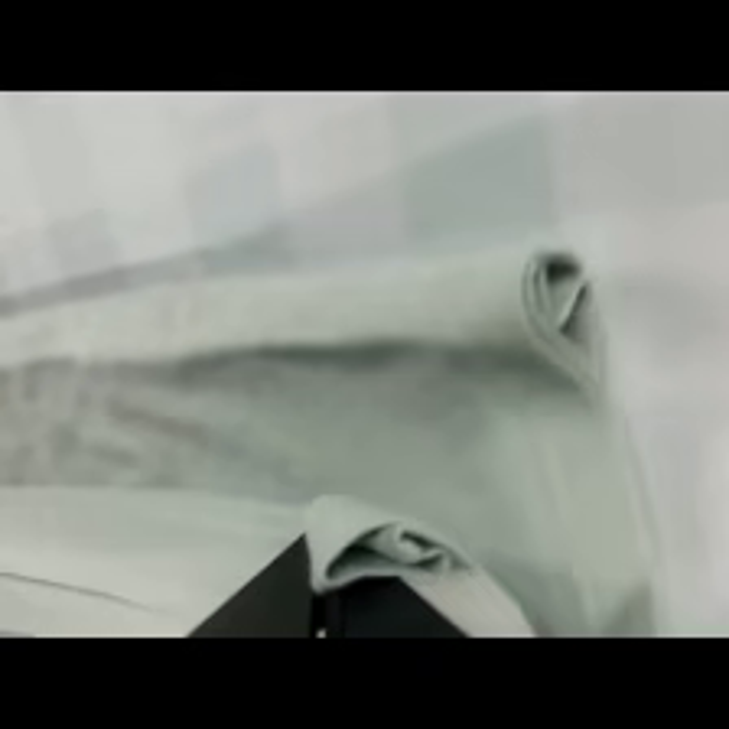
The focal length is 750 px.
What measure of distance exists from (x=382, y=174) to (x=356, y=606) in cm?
11.8

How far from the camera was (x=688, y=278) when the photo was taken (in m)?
0.17

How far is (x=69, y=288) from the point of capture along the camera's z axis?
1.007 feet

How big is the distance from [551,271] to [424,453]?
69 mm

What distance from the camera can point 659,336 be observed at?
175mm

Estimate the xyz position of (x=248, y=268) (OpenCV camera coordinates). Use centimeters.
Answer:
(-2.2, -4.5, 24.4)

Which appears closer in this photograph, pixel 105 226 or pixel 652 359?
pixel 652 359

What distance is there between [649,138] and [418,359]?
81 millimetres

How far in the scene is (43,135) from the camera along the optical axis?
283mm

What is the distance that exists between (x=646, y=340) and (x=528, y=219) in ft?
0.13

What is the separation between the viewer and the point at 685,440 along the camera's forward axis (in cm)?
18.0

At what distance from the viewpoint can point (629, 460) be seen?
189 millimetres

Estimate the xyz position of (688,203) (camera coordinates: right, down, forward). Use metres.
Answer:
(0.080, -0.044, 0.162)

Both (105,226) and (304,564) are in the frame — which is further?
(105,226)

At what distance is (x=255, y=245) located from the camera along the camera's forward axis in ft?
0.79

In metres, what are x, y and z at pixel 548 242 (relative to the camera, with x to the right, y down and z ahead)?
(0.057, -0.040, 0.182)

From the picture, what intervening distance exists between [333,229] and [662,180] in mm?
90

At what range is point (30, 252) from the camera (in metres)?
0.32

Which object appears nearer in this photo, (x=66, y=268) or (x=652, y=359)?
(x=652, y=359)

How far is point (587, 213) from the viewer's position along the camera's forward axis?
175mm

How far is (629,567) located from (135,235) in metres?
0.20
